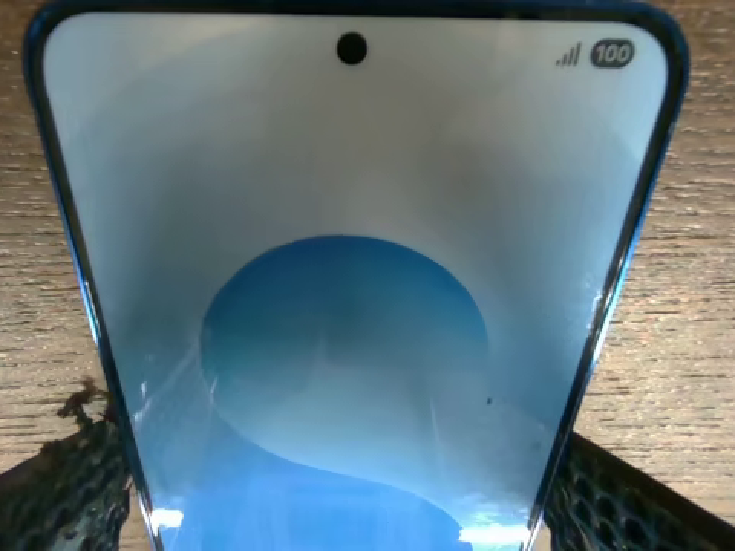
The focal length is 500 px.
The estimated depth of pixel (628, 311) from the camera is 8.4 cm.
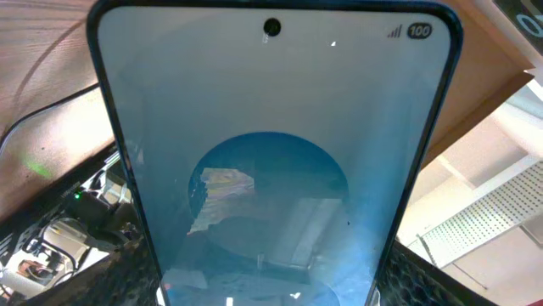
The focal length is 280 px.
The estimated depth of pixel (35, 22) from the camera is 21.2 cm.
